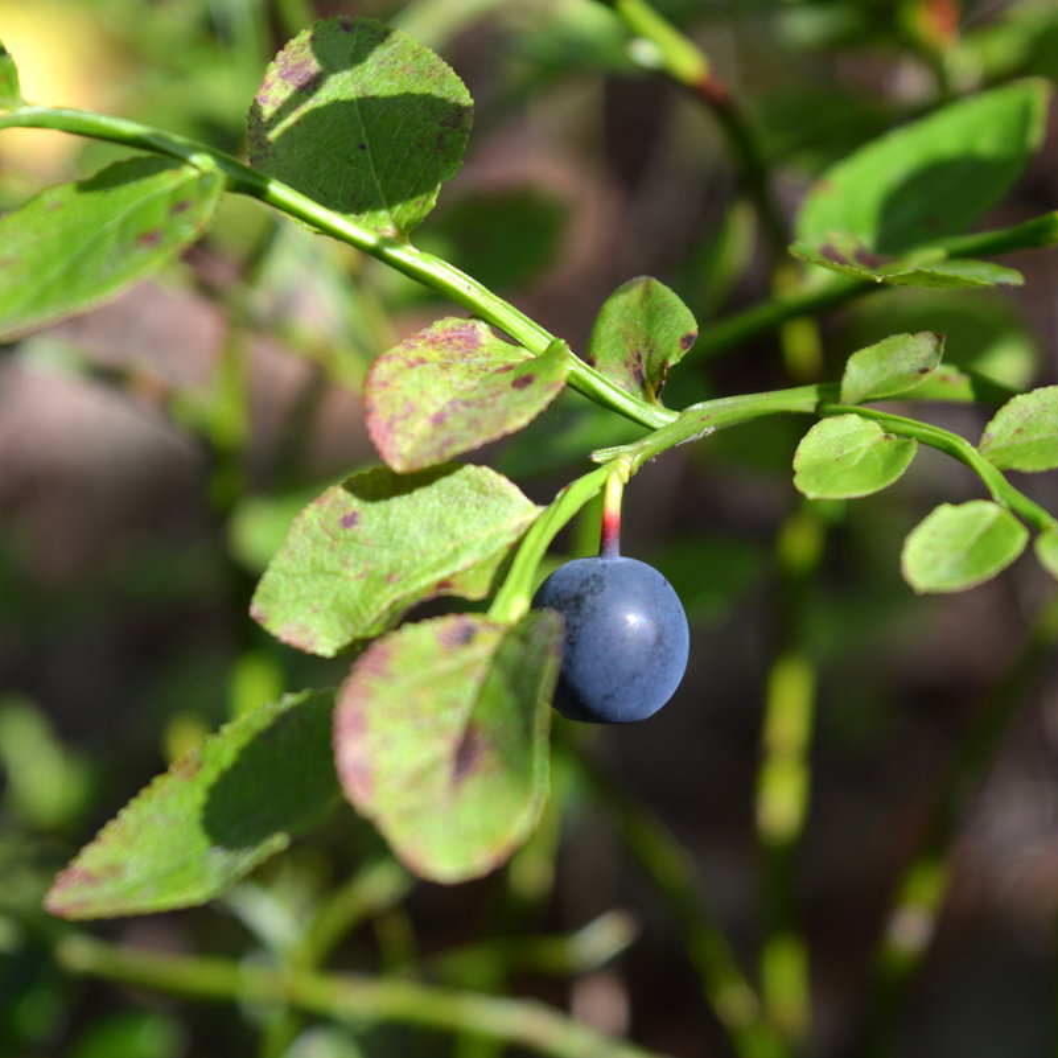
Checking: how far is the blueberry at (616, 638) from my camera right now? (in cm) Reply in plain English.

The estimated depth of the blueberry at (616, 638) from the camera is 9.4 cm.

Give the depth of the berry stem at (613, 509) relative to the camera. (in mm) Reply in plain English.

The distance between the lens and the berry stem at (613, 509) is 95 mm.

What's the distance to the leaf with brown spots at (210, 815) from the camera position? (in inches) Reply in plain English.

In this image, the depth of the leaf with brown spots at (210, 815) is roughly 3.8 in.

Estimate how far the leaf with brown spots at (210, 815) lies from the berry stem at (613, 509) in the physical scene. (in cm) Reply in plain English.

The 3D distance between the berry stem at (613, 509) and the leaf with brown spots at (210, 815) comes to 2.3 cm.

